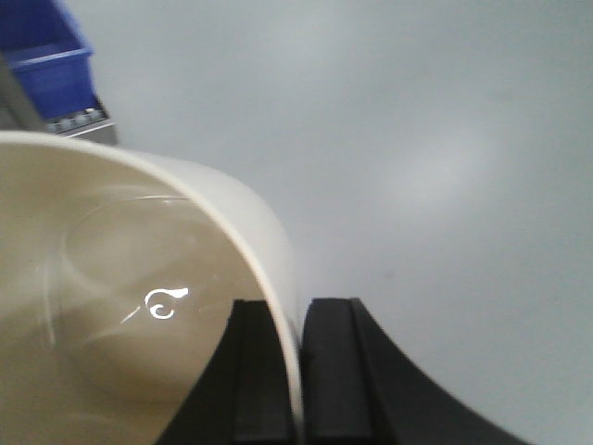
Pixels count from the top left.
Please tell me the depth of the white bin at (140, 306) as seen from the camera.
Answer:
I'd say 18.2 centimetres.
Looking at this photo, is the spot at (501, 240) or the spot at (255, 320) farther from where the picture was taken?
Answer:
That's the spot at (501, 240).
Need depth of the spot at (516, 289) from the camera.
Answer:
Its depth is about 109.9 centimetres.
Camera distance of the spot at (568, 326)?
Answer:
Around 117.6 centimetres.
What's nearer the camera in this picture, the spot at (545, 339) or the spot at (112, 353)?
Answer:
Closer: the spot at (112, 353)
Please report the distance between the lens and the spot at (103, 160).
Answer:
I'd say 13.5 centimetres.
